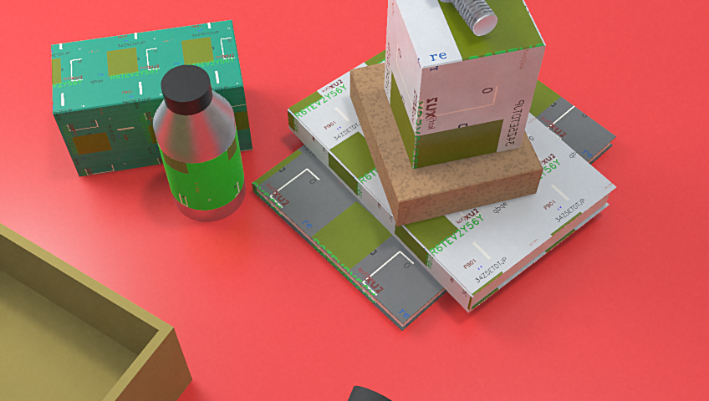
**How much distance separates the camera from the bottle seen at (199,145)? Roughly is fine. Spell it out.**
Twenty-three inches.

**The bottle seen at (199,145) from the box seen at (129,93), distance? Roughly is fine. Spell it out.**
Three inches.

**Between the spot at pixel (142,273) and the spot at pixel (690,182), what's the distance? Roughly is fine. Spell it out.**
Fifteen inches.

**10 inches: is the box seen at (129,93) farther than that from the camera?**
Yes.

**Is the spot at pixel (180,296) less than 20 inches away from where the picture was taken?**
No.

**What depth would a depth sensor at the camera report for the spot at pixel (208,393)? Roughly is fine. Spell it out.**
Twenty-three inches.

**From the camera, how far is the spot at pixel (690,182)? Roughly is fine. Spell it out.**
Twenty-six inches.

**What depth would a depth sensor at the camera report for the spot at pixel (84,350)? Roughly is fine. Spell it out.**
Twenty-three inches.

